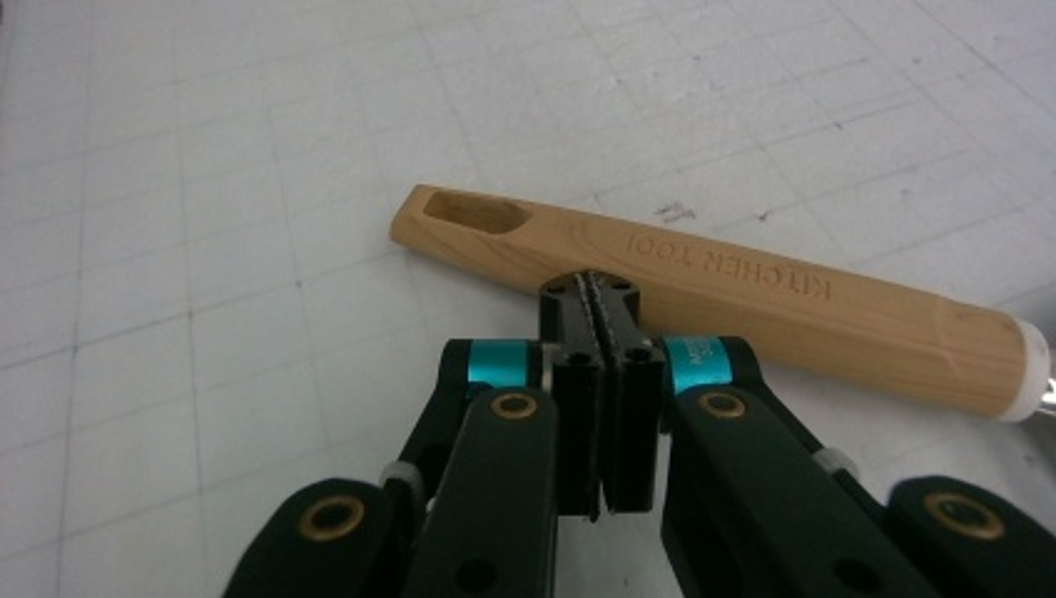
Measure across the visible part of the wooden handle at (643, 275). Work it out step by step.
Actual span ≈ 12.7 cm
Endpoints: (399, 214), (1044, 376)
Span in the image = √((1044 − 399)² + (376 − 214)²) = 665 px
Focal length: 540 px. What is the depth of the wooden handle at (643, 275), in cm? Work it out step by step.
Depth = focal length × actual span ÷ span in the image = 540 × 12.7 ÷ 665 = 10.3 cm
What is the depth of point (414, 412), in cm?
10.6
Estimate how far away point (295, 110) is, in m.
0.148
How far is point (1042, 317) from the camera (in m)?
0.115
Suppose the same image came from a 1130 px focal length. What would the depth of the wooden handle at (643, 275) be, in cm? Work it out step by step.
Depth = focal length × actual span ÷ span in the image = 1130 × 12.7 ÷ 665 = 21.6 cm
